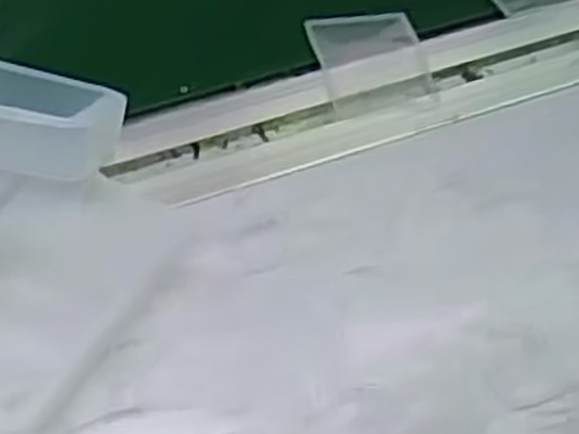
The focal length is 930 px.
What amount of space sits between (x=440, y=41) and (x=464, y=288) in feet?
0.392

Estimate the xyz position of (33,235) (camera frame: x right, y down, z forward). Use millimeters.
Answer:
(-83, 6, 294)

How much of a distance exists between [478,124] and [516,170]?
2.4cm

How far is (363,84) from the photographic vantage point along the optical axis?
14.96 inches

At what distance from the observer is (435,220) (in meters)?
0.349

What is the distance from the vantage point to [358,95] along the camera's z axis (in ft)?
1.239

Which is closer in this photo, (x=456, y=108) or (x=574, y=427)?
(x=574, y=427)

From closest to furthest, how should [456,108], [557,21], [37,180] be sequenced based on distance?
1. [37,180]
2. [456,108]
3. [557,21]

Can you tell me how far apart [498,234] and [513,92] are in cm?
7.5

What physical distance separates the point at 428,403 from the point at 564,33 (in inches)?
7.82

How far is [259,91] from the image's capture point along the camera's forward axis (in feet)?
1.234

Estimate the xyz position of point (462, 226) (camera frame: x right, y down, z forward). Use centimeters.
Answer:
(6.3, 0.4, 34.9)

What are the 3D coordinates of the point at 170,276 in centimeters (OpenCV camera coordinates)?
(-4.0, 2.0, 31.2)

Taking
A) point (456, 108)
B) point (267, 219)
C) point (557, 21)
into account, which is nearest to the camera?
point (267, 219)

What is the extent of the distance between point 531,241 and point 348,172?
0.072 meters

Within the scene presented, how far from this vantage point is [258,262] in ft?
1.073

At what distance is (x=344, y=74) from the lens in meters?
0.382

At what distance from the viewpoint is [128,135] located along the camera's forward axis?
35.3cm

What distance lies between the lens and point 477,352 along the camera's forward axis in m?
0.322

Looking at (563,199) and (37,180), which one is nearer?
(37,180)

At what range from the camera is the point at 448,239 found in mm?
344

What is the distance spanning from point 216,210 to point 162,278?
0.036 meters

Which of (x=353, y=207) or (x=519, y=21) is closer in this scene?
(x=353, y=207)
